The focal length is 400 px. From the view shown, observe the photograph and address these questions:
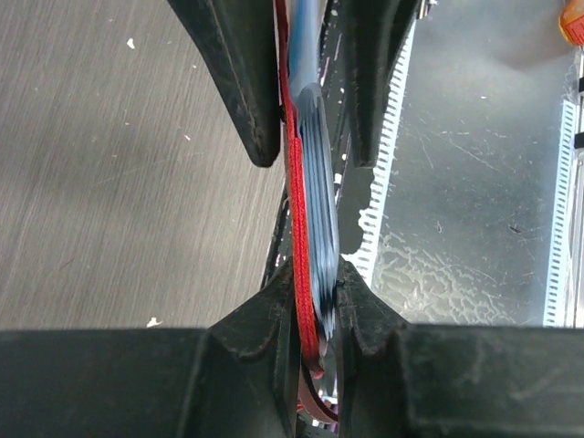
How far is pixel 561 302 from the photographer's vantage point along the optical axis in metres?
0.619

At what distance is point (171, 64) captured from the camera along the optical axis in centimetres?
42.2

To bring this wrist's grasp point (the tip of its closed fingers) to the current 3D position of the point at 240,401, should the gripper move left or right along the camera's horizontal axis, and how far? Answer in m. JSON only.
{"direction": "left", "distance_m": 0.016}

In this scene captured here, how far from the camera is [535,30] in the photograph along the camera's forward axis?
653mm

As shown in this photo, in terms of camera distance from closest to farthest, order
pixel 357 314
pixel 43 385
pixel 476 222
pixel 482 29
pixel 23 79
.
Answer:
pixel 43 385 → pixel 357 314 → pixel 23 79 → pixel 476 222 → pixel 482 29

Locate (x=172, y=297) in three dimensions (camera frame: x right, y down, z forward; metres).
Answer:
(-0.119, 0.078, 0.403)

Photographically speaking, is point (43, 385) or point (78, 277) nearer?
point (43, 385)

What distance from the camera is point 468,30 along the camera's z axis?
0.592m

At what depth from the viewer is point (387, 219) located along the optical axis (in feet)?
1.651

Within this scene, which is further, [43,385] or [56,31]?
[56,31]

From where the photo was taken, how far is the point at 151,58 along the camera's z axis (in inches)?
16.36

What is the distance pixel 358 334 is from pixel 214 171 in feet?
1.222

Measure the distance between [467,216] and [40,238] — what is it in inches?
20.33

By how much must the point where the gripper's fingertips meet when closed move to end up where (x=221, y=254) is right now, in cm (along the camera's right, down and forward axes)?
(-8.3, 1.8, 27.6)

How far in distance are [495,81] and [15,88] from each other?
2.052 feet

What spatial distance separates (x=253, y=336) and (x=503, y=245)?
601 millimetres

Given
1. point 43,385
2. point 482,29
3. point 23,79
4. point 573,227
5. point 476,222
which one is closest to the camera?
point 43,385

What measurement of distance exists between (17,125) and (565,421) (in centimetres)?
44.2

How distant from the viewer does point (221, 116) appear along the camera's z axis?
0.437 meters

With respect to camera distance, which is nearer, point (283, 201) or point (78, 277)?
point (78, 277)

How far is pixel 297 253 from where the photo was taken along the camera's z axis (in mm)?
98

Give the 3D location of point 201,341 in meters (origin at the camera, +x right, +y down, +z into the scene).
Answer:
(-0.009, 0.012, 0.039)

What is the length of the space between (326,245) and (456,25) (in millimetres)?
618

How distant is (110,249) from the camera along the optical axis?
1.269ft

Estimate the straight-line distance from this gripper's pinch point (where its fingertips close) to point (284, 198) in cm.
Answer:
31.2

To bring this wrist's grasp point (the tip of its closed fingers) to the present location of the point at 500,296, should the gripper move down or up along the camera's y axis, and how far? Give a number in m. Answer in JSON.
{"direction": "down", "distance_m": 0.097}

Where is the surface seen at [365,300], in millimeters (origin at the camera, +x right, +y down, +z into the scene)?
(19, 21, 99)
